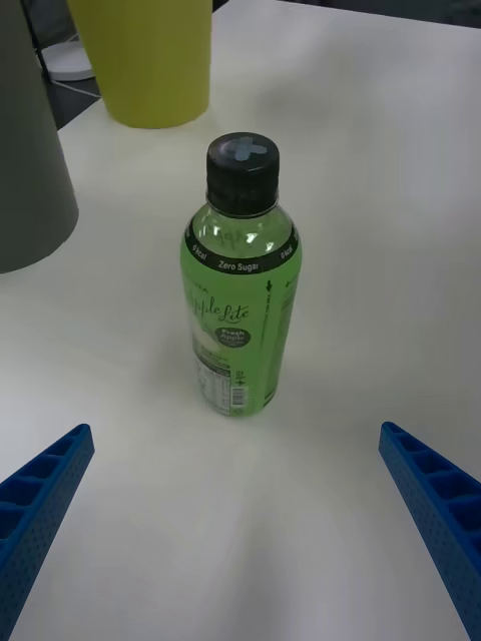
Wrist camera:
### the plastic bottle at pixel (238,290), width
5.9 centimeters

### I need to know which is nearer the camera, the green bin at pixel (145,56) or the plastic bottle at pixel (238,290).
The plastic bottle

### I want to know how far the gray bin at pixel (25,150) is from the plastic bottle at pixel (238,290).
27.1 centimeters

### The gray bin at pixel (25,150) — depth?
33.5 centimeters

